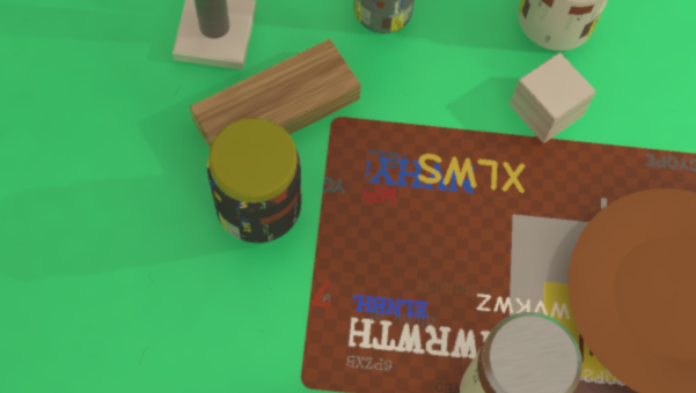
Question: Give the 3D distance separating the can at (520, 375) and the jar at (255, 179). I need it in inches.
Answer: Roughly 9.2 in.

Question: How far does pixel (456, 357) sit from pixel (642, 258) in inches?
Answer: Roughly 6.9 in.

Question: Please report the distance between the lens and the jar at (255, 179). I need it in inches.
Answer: Roughly 28.7 in.

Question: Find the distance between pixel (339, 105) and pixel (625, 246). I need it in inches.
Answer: Roughly 10.4 in.

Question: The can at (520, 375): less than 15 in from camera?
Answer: No.

